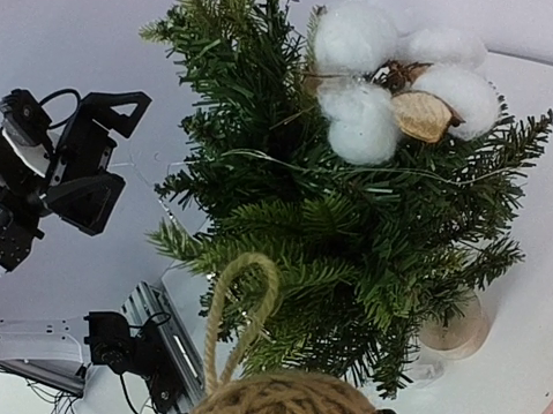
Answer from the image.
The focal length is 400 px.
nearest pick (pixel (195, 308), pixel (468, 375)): pixel (468, 375)
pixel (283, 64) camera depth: 20 cm
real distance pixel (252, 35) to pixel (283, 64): 2 cm
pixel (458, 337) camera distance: 34 cm
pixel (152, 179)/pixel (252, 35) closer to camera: pixel (252, 35)
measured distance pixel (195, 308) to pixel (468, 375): 48 cm
